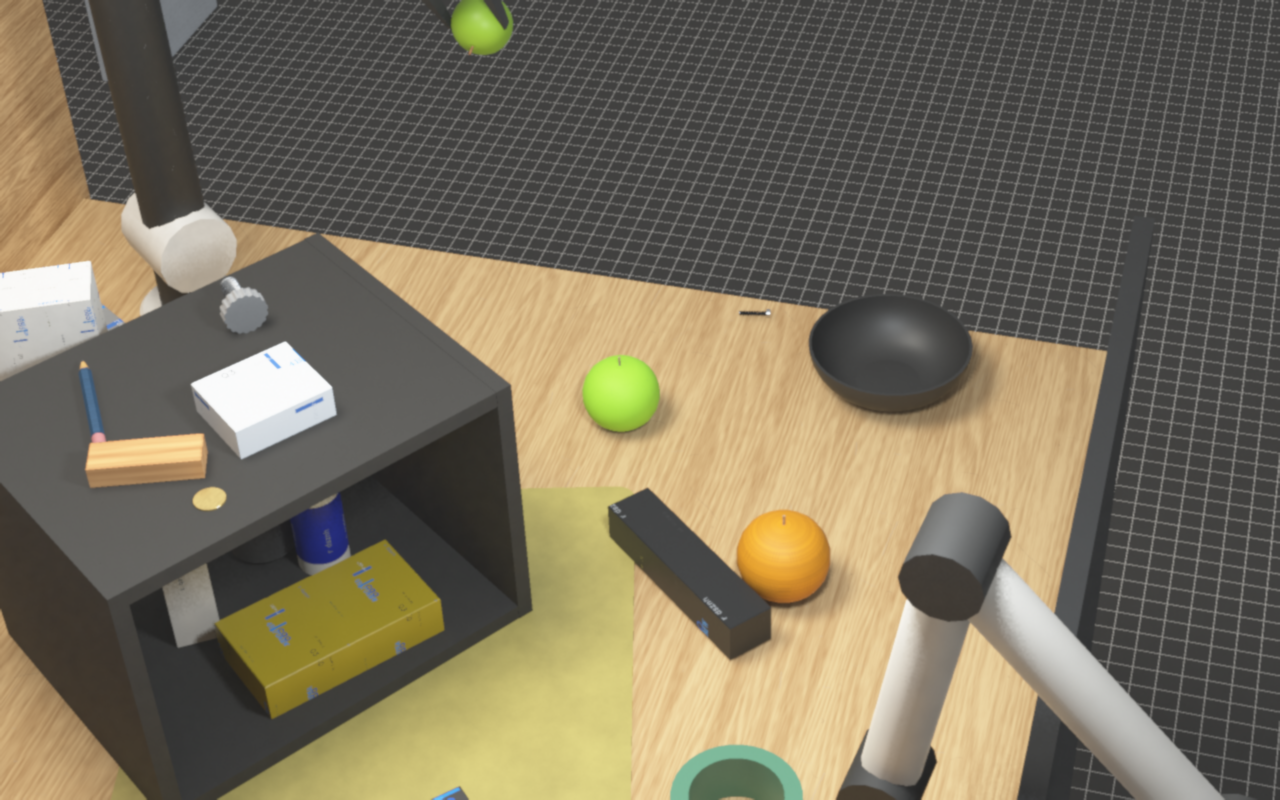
In camera coordinates, the box @ x=329, y=628 has a depth of 1.8 m.
The depth of the pencil @ x=91, y=404 is 1.7 m.
From the look of it, the block @ x=146, y=460 is 1.6 m from the camera.
From the viewpoint of this photo, the point at x=128, y=235 is 2.2 m away.
The pencil @ x=91, y=404 and the block @ x=146, y=460 sit about 0.1 m from each other.
The point at x=1097, y=451 has a depth from the camera of 1.8 m.
From the look of it, the point at x=159, y=709 is 1.8 m from the camera.
